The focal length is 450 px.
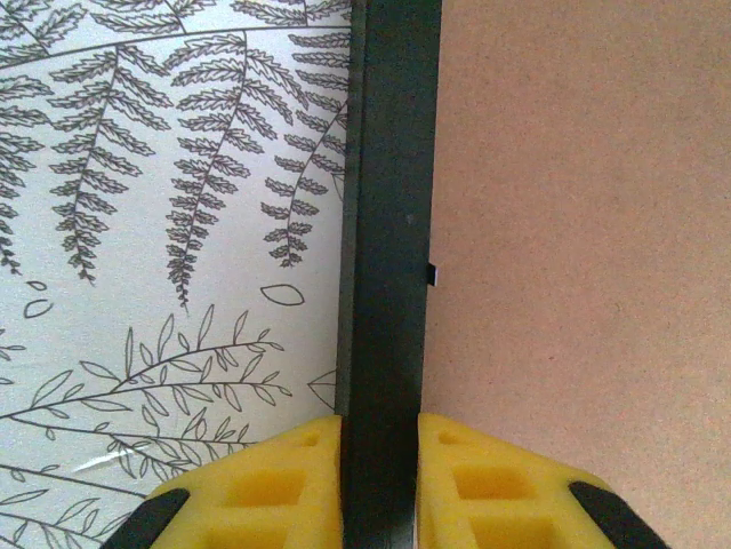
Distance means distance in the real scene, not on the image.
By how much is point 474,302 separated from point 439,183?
1.14 inches

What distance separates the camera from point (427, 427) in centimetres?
8.3

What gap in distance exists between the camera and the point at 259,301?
0.095 meters

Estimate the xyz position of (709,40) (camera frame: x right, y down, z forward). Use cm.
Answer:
(9.0, -6.2, 11.7)

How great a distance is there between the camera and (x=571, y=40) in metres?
0.106

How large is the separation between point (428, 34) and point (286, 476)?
84 millimetres

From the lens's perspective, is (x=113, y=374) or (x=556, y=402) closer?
(x=113, y=374)

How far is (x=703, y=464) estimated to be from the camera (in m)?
0.129

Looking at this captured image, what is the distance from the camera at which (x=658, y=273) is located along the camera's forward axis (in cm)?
11.9

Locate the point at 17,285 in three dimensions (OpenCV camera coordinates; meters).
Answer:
(-0.066, 0.002, 0.083)

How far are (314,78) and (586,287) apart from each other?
0.083 metres

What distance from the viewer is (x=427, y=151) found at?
3.46 inches

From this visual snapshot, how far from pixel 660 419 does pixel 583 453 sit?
0.027 meters

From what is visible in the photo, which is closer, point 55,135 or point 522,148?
point 55,135

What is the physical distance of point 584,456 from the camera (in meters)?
0.118

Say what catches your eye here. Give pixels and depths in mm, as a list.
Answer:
- pale floral cloth [171,172]: 89 mm

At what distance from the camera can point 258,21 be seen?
91 mm
